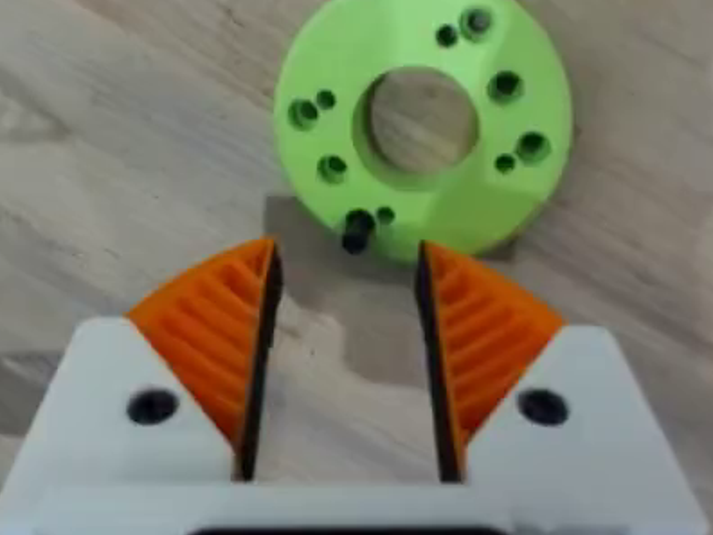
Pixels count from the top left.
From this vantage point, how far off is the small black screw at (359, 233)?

The depth is 21.2 centimeters.

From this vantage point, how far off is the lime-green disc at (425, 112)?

The depth is 21.5 centimeters.

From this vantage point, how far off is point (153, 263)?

The depth is 26.0 centimeters.

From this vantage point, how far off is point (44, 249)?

The depth is 26.9 centimeters.

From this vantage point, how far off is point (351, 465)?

The depth is 28.0 centimeters.

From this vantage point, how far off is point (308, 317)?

The depth is 25.5 centimeters.

